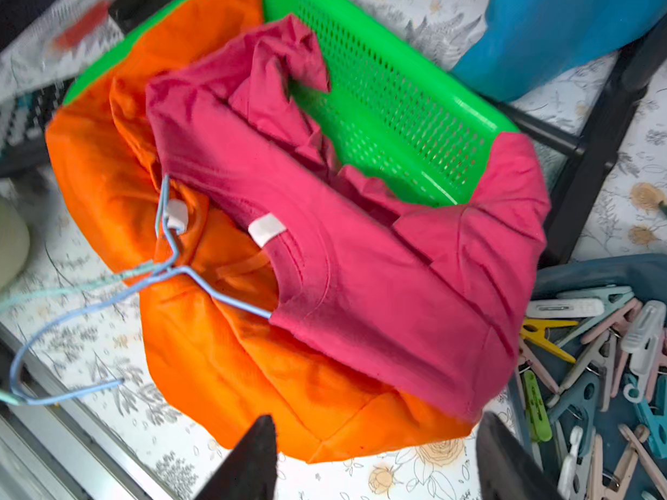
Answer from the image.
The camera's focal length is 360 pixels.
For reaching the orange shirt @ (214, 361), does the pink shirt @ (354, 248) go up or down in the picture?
Down.
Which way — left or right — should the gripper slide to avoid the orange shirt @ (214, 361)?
Right.
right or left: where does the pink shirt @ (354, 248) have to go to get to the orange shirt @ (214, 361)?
Left.
